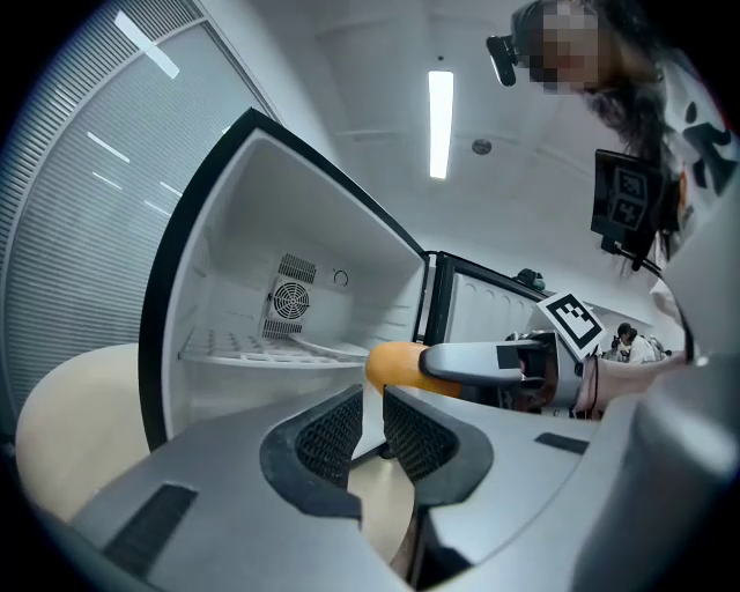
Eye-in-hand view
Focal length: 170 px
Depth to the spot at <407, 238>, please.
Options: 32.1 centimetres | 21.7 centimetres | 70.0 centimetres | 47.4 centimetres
32.1 centimetres
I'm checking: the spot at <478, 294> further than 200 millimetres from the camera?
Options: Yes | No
Yes
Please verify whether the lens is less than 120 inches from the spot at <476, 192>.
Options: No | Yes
Yes
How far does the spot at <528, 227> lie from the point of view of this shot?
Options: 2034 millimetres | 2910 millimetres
2034 millimetres
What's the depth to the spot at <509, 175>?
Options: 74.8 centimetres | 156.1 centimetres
156.1 centimetres
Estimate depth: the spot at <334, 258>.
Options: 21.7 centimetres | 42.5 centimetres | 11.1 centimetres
42.5 centimetres
